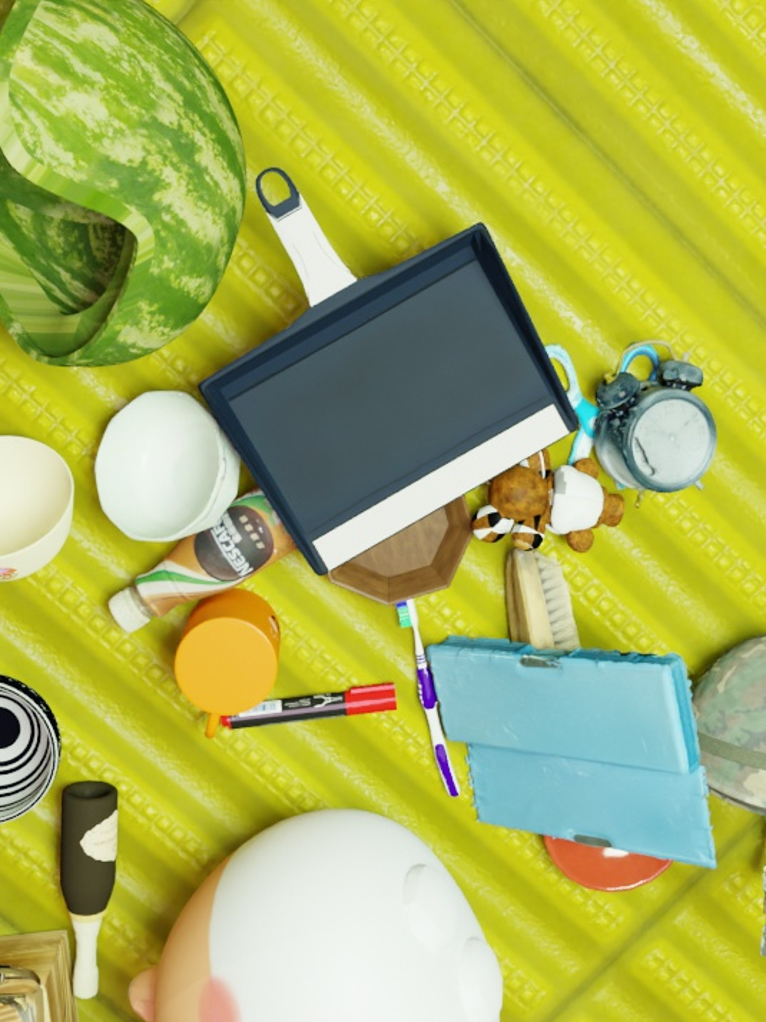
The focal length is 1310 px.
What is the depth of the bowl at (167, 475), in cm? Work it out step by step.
Edges: (167, 390), (167, 542)
Physical span parallel to the image plane ~ 11.8 cm
Apparent span = 542 - 390 = 152 px
Depth = focal length * physical span / apparent span = 1310 * 11.8 / 152 = 101.7 cm
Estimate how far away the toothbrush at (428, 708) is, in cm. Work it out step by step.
Edges: (404, 600), (452, 796)
Physical span parallel to the image plane ~ 16.9 cm
Apparent span = sqrt((452 - 404)**2 + (796 - 600)**2) = 202 px
Depth = focal length * physical span / apparent span = 1310 * 16.9 / 202 = 109.6 cm
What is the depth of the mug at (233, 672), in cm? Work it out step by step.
Edges: (214, 595), (214, 736)
Physical span parallel to the image plane ~ 11.2 cm
Apparent span = 736 - 595 = 141 px
Depth = focal length * physical span / apparent span = 1310 * 11.2 / 141 = 104.1 cm
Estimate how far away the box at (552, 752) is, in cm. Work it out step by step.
Edges: (442, 727), (697, 727)
Physical span parallel to the image plane ~ 19.8 cm
Apparent span = 697 - 442 = 255 px
Depth = focal length * physical span / apparent span = 1310 * 19.8 / 255 = 101.7 cm
